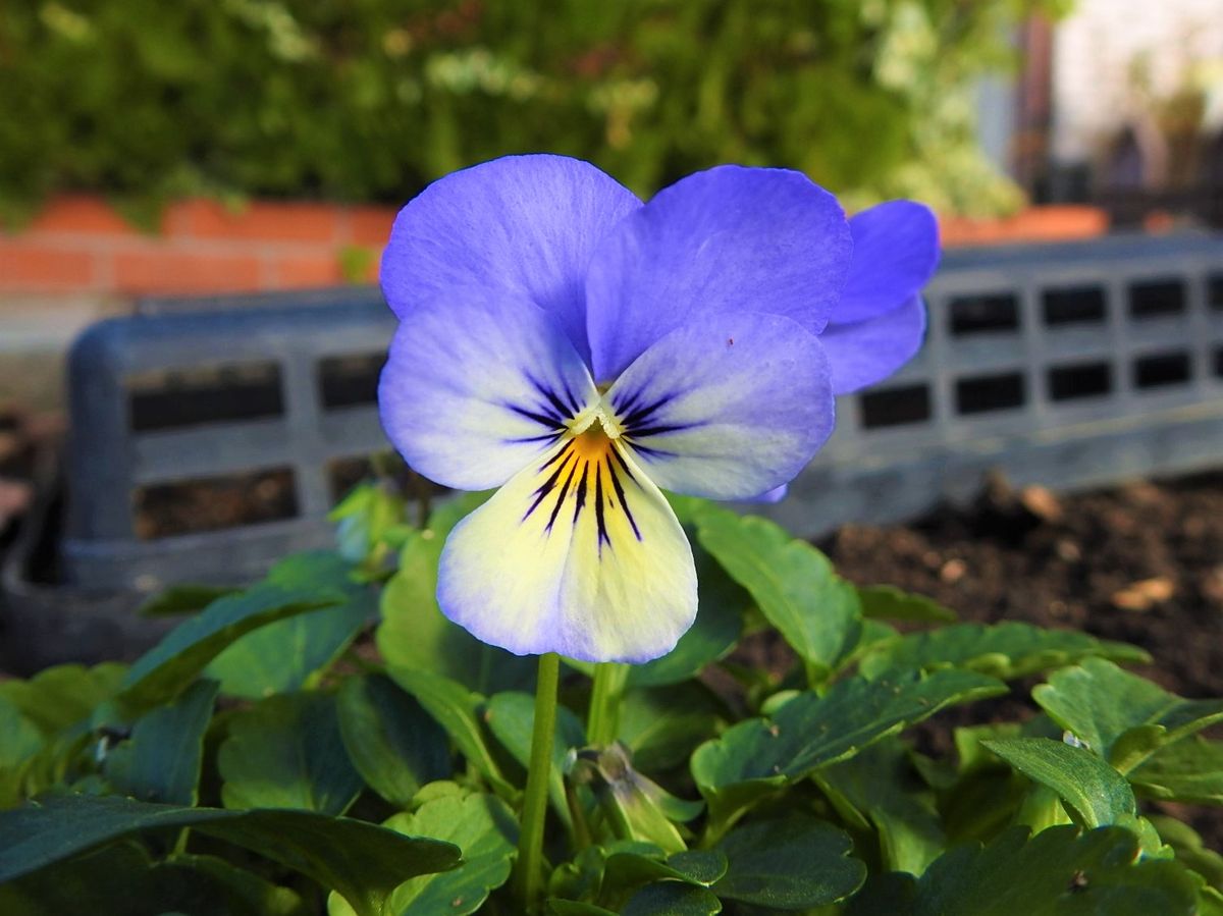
Q1. What's the end-to-end length of the purple petal @ 715,261 in millimeters? Format: JSON
A1. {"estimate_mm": 28}

Q2. Tell me the width of the lower yellow petal @ 573,559 in the real world. Measure in millimeters. Format: JSON
A2. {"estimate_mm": 26}

